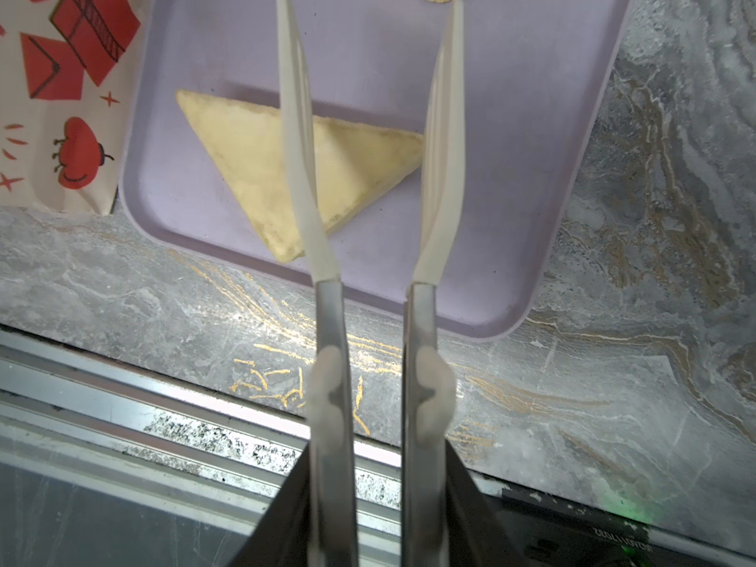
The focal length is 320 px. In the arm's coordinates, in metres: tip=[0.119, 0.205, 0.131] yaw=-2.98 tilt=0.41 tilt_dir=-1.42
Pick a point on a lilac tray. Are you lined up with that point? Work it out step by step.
Lilac tray: at (507, 147)
Spot straight below the gripper: (389, 345)
Error right in the image: about 0.075 m
Error up in the image: about 0.124 m
Image right, in the arm's axes = (cos(yaw), sin(yaw)) = (cos(-2.98), sin(-2.98)) = (-0.987, -0.161)
Image up, in the arm's axes = (-sin(yaw), cos(yaw)) = (0.161, -0.987)
Move = error right * image right + error up * image up = 0.075 * (-0.987, -0.161) + 0.124 * (0.161, -0.987) = (-0.054, -0.134) m
Target = tip + move = (0.119, 0.205) + (-0.054, -0.134) = (0.065, 0.071) m
Distance to move = sqrt((-0.054)^2 + (-0.134)^2) = 0.144 m
Lined up (within 0.02 m)? 0.144 >= 0.02, so no
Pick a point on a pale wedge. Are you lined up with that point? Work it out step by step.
Pale wedge: at (236, 147)
Spot straight below the gripper: (389, 345)
Error right in the image: about -0.078 m
Error up in the image: about 0.107 m
Image right, in the arm's axes = (cos(yaw), sin(yaw)) = (cos(-2.98), sin(-2.98)) = (-0.987, -0.161)
Image up, in the arm's axes = (-sin(yaw), cos(yaw)) = (0.161, -0.987)
Move = error right * image right + error up * image up = -0.078 * (-0.987, -0.161) + 0.107 * (0.161, -0.987) = (0.094, -0.093) m
Target = tip + move = (0.119, 0.205) + (0.094, -0.093) = (0.213, 0.112) m
Distance to move = sqrt(0.094^2 + (-0.093)^2) = 0.132 m
Lined up (within 0.02 m)? 0.132 >= 0.02, so no
